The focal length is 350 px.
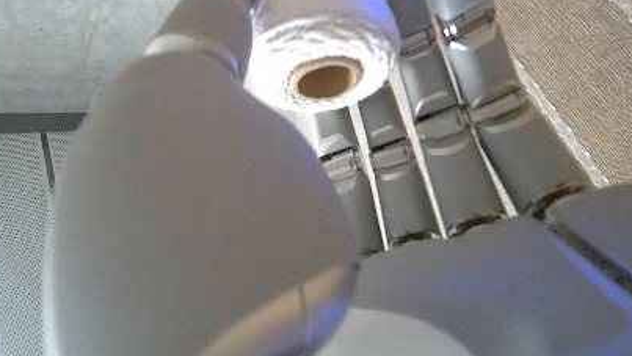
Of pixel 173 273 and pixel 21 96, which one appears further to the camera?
pixel 21 96

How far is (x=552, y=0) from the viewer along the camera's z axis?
0.394 metres

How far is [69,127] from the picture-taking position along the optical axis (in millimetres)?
1208

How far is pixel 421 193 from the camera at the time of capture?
122 mm

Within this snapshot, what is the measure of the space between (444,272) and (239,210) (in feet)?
0.128

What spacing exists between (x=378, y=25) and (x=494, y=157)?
0.049 m

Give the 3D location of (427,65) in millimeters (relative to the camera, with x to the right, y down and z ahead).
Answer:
(38, -35, 117)

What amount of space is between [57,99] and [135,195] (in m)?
1.425

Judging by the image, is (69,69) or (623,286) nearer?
(623,286)

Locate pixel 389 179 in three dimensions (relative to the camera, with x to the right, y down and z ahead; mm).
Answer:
(27, 0, 128)

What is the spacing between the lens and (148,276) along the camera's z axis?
48mm

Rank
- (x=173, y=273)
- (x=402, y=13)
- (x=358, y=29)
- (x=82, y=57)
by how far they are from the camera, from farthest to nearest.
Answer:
(x=82, y=57) → (x=402, y=13) → (x=358, y=29) → (x=173, y=273)

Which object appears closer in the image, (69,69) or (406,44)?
(406,44)

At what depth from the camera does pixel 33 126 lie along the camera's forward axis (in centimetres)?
114.1

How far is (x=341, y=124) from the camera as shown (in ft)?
0.463

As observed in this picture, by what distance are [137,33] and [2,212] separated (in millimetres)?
630

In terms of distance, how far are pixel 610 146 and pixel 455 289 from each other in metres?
0.427

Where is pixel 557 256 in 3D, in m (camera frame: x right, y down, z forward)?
(0.042, 0.012, 0.063)

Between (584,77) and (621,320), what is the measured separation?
1.406 ft

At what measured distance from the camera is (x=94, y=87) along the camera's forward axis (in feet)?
3.887

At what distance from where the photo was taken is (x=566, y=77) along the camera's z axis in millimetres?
393

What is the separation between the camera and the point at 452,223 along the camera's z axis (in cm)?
10.3

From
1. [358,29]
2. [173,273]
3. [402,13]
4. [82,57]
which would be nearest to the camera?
[173,273]
